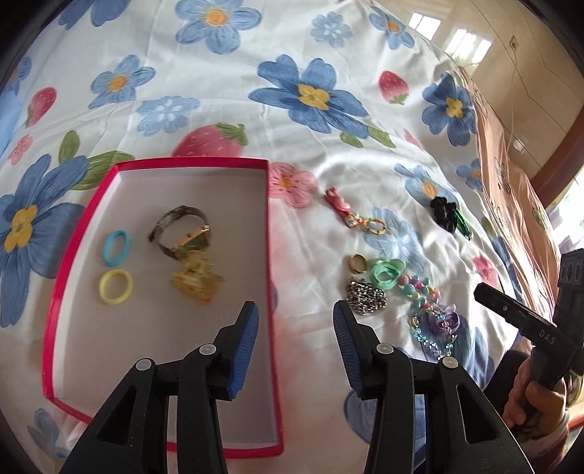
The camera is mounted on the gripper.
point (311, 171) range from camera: 30.1 cm
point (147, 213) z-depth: 20.9 cm
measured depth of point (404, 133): 51.9 cm
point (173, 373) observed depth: 6.5 cm
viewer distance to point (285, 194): 27.2 cm
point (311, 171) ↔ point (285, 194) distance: 6.1 cm
